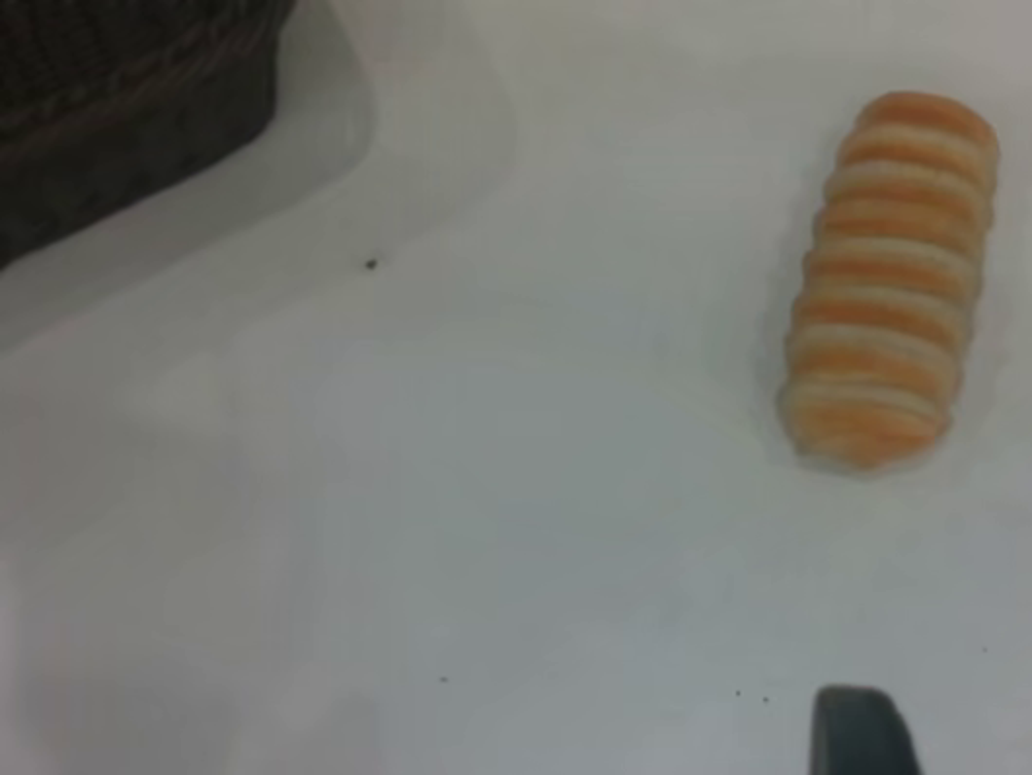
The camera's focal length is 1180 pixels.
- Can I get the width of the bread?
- 2.5 inches
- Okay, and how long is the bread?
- 5.5 inches
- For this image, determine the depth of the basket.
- 17.0 inches
